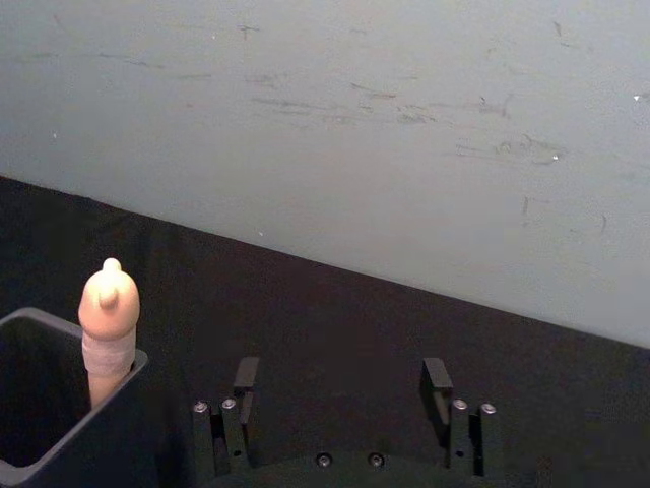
Could you estimate how far pixel (x=627, y=281) is from the camera?
34.2 cm
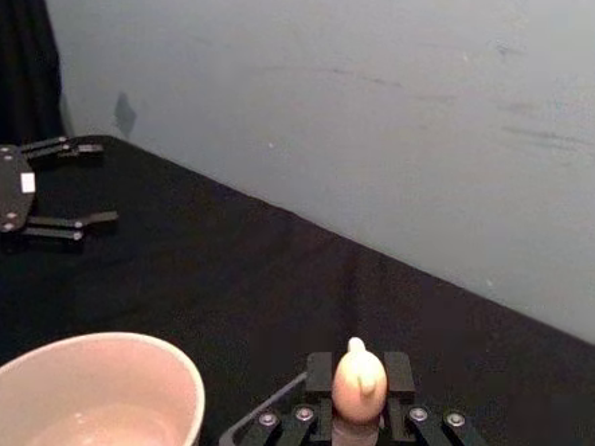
Could you estimate how far pixel (x=312, y=231) is from the camera?
58.6 cm
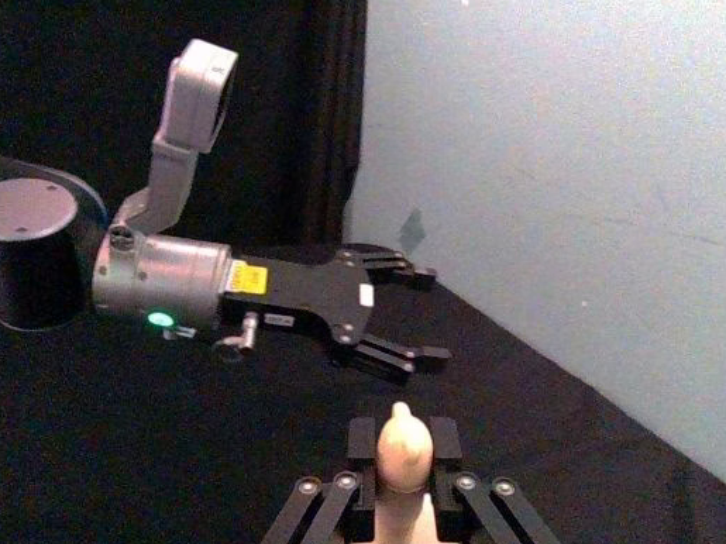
Could you estimate how far pixel (x=474, y=431) is from the camera?
46.5 cm
